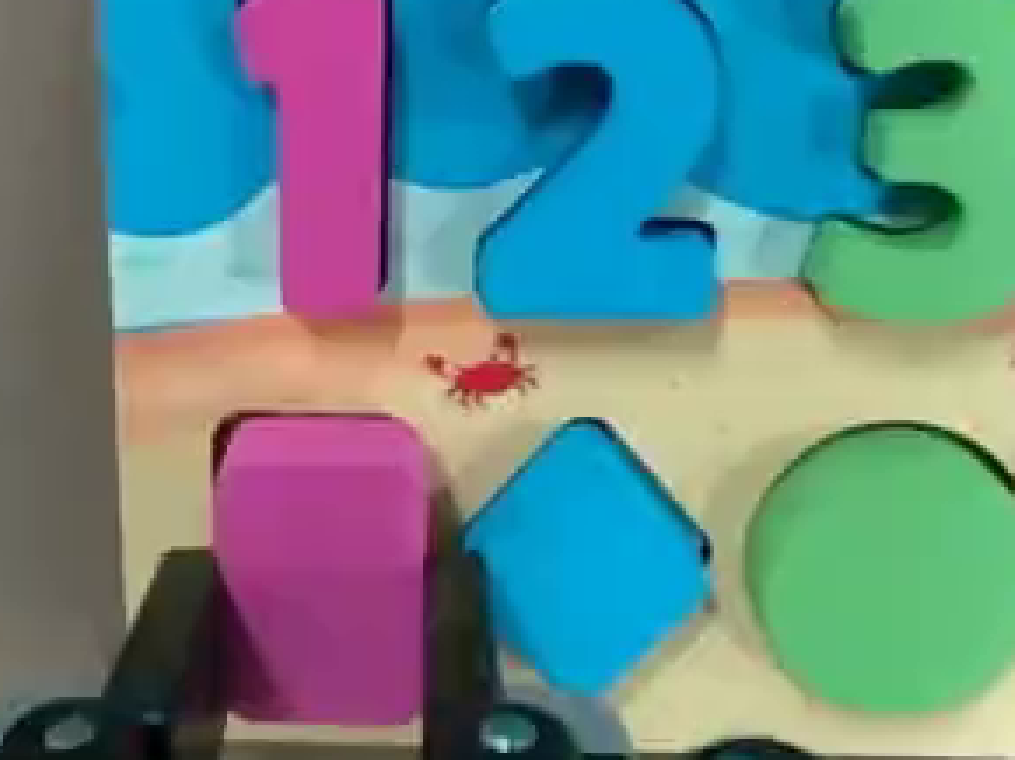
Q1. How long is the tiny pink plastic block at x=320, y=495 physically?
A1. 3.4 cm

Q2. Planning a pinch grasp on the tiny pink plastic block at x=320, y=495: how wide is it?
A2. 2.2 cm

